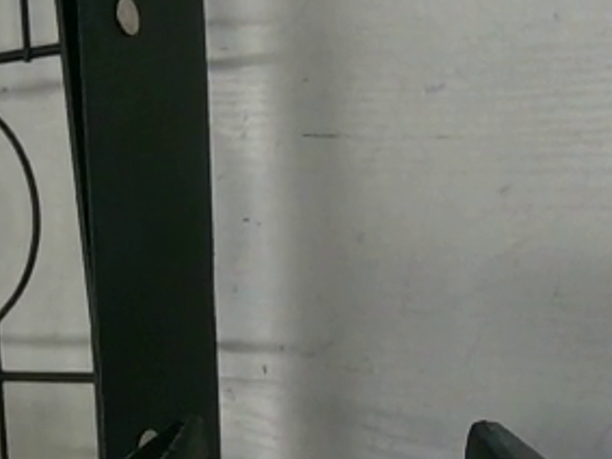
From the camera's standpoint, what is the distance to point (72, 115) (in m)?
0.196

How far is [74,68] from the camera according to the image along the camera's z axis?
0.194 metres

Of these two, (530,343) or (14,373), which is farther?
(14,373)

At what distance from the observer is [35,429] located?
0.278 m

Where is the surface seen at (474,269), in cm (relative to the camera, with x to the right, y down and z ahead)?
(4.4, 1.1, 22.3)

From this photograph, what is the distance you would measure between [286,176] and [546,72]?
75 millimetres

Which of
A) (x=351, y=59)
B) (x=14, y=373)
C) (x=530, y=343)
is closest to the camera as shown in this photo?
(x=530, y=343)

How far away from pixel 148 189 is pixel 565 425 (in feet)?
0.394

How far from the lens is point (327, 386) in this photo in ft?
0.786

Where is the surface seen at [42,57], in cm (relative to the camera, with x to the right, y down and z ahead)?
(-7.7, -5.0, 26.2)

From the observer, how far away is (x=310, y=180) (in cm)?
24.2

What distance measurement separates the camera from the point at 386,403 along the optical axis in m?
0.232

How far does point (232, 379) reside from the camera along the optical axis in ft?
0.825

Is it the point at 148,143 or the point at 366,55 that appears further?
the point at 366,55

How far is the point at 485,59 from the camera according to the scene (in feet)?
0.727

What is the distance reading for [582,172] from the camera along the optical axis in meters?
0.211

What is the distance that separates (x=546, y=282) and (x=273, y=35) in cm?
10.2

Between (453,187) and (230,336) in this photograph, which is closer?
(453,187)

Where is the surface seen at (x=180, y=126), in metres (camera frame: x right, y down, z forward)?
(-0.032, -0.026, 0.223)

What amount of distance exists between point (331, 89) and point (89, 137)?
73mm

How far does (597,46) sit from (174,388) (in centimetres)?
13.4

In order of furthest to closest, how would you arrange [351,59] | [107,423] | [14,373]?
[14,373], [351,59], [107,423]
